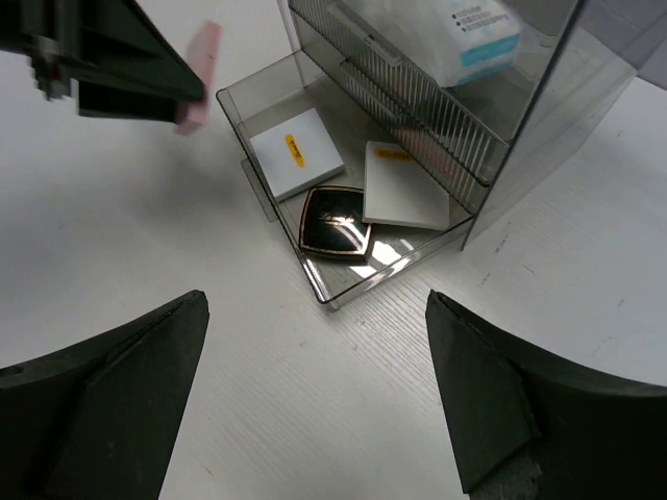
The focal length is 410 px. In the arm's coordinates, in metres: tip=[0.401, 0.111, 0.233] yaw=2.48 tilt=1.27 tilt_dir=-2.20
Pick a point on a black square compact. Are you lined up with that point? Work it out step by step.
Black square compact: at (335, 233)
Spot straight below the gripper: (356, 367)
Offset right in the image ≈ -0.016 m
Offset up in the image ≈ 0.113 m
Image right, in the arm's axes = (cos(yaw), sin(yaw)) = (cos(2.48), sin(2.48)) = (-0.789, 0.614)
Image up, in the arm's axes = (-sin(yaw), cos(yaw)) = (-0.614, -0.789)
Move = offset right × image right + offset up × image up = -0.016 × (-0.789, 0.614) + 0.113 × (-0.614, -0.789) = (-0.057, -0.099) m
Goal = tip + move = (0.401, 0.111) + (-0.057, -0.099) = (0.344, 0.012) m
Distance to move = √((-0.057)² + (-0.099)²) = 0.114 m
Lined up (within 0.02 m)? 0.114 ≥ 0.02, so no
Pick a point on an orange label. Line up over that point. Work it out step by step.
Orange label: at (290, 140)
Spot straight below the gripper: (356, 367)
Offset right in the image ≈ -0.062 m
Offset up in the image ≈ 0.219 m
Image right, in the arm's axes = (cos(yaw), sin(yaw)) = (cos(2.48), sin(2.48)) = (-0.789, 0.614)
Image up, in the arm's axes = (-sin(yaw), cos(yaw)) = (-0.614, -0.789)
Move = offset right × image right + offset up × image up = -0.062 × (-0.789, 0.614) + 0.219 × (-0.614, -0.789) = (-0.086, -0.211) m
Goal = tip + move = (0.401, 0.111) + (-0.086, -0.211) = (0.315, -0.100) m
Distance to move = √((-0.086)² + (-0.211)²) = 0.228 m
Lined up before the move (within 0.02 m)? 0.228 ≥ 0.02, so no
